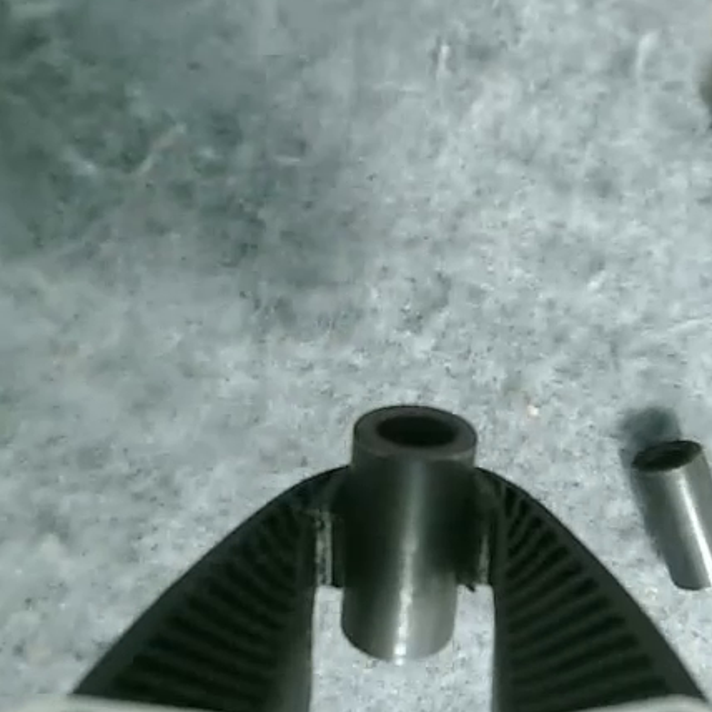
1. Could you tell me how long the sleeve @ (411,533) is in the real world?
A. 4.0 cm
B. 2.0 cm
A.
